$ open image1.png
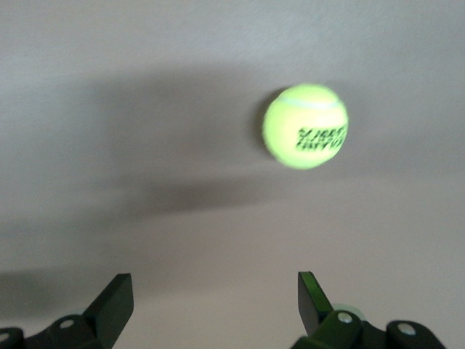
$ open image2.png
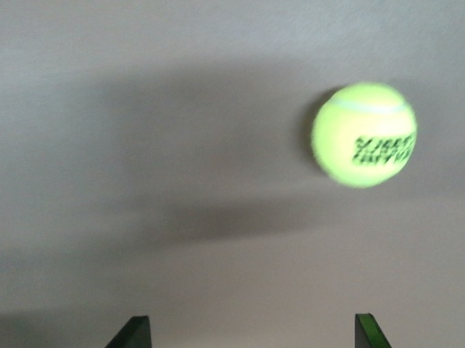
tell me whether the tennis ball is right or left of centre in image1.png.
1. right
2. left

1

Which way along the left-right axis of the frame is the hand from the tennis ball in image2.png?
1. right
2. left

2

